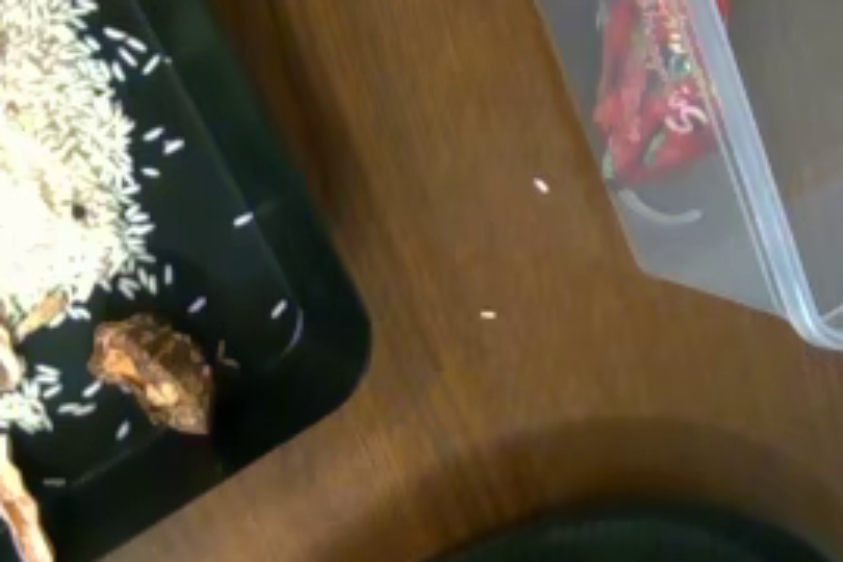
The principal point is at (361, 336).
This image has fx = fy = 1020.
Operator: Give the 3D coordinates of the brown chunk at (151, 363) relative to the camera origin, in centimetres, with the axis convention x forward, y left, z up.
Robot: (30.7, 6.3, -0.8)
